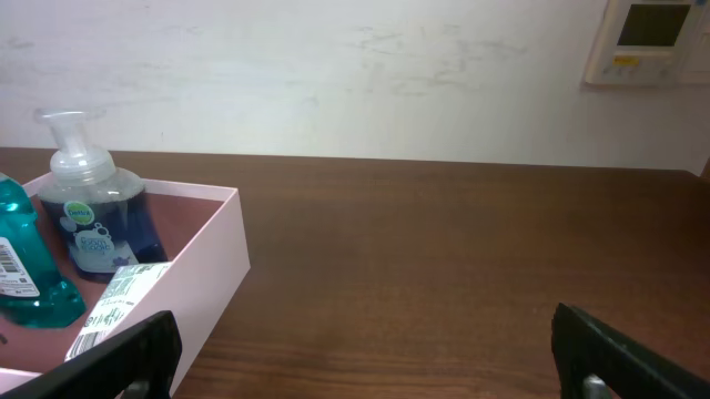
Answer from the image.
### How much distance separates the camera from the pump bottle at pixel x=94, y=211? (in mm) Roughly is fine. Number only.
303

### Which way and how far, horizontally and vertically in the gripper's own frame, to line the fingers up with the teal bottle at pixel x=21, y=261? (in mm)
left 243, down 79

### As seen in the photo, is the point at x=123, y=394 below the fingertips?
yes

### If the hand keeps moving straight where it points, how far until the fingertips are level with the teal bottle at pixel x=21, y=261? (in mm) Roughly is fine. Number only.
145

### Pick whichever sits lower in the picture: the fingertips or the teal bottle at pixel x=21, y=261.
the fingertips

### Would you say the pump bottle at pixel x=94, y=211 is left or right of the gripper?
left

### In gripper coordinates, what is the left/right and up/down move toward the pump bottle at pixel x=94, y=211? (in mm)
left 220, down 65

